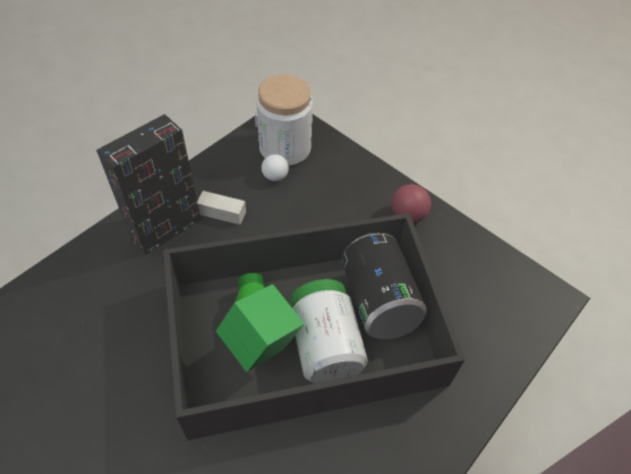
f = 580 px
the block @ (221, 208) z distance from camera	77.6 centimetres
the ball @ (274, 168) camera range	81.0 centimetres
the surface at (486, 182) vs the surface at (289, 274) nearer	The surface at (289, 274)
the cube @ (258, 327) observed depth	57.9 centimetres
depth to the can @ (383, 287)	64.3 centimetres
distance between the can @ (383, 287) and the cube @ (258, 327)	15.1 centimetres
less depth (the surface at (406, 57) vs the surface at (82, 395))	The surface at (82, 395)
